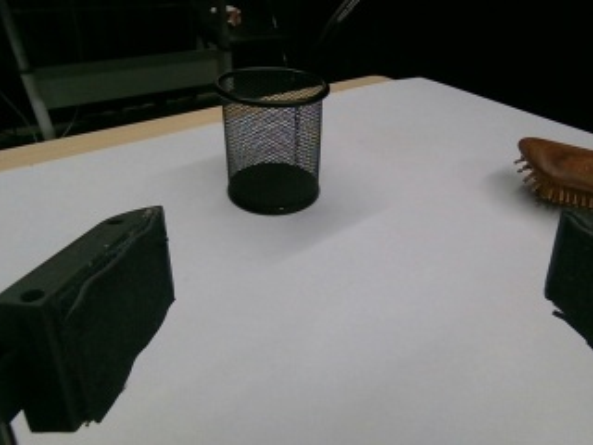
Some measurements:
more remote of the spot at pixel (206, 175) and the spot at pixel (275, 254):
spot at pixel (206, 175)
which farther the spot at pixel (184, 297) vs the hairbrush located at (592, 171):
hairbrush located at (592, 171)
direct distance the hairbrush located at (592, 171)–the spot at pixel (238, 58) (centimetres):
193
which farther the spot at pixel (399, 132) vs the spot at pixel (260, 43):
spot at pixel (260, 43)
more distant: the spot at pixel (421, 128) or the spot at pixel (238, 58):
spot at pixel (238, 58)
